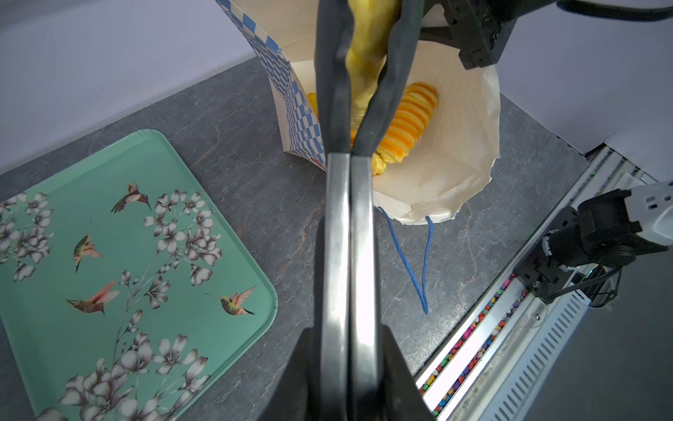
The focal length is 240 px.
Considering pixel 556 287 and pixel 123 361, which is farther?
pixel 556 287

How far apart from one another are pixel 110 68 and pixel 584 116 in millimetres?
1027

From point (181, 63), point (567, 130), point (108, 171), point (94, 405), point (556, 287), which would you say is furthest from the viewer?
point (567, 130)

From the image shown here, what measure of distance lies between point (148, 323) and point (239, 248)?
0.16 metres

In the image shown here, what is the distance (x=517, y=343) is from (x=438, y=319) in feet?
0.42

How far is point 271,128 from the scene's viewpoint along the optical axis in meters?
0.51

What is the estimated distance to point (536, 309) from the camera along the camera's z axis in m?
0.40

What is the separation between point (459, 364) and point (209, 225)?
18.23 inches

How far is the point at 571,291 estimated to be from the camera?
399 mm

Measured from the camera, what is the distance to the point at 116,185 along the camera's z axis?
0.43 meters

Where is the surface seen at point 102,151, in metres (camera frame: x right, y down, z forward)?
(-0.452, -0.098, 0.447)

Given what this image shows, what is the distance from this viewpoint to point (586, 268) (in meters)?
0.43

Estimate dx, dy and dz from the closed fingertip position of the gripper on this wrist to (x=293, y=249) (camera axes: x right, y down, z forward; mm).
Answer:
(-82, 18, 321)

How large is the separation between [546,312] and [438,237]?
20.7 cm

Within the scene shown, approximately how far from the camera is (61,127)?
1.540ft

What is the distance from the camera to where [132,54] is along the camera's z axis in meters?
0.47

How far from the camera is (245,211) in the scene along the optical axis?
43.7 cm

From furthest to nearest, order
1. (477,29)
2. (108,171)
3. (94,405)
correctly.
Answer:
1. (108,171)
2. (94,405)
3. (477,29)

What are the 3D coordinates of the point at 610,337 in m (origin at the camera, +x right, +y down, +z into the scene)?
(0.447, 0.201, 0.391)

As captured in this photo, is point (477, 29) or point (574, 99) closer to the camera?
point (477, 29)

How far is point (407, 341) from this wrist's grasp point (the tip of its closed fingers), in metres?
0.33

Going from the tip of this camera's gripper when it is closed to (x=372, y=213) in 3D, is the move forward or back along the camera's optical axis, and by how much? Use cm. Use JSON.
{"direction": "back", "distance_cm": 2.2}

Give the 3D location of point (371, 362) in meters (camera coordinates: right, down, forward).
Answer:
(0.008, 0.039, 0.064)

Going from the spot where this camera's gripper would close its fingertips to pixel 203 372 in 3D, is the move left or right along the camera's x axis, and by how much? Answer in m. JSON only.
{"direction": "left", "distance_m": 0.194}

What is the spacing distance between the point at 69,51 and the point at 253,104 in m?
0.31

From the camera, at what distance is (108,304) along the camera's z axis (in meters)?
0.36

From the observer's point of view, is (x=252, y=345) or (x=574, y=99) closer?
(x=252, y=345)
